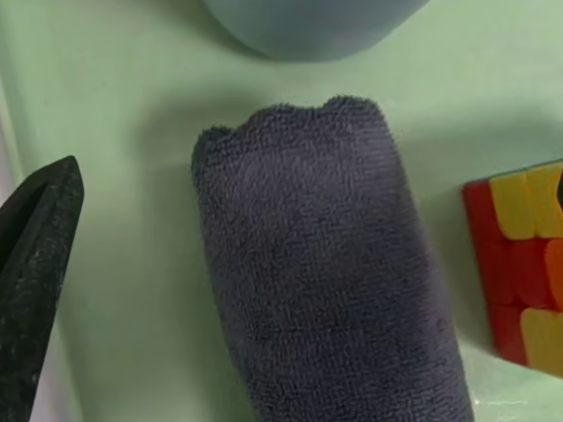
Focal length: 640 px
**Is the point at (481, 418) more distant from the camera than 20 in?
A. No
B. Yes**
A

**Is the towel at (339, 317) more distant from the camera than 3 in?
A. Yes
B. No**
A

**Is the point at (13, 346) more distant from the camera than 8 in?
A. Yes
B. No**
B

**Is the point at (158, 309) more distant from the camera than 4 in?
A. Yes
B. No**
A

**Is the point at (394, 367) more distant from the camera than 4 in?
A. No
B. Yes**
B

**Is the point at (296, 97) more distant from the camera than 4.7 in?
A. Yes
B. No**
A

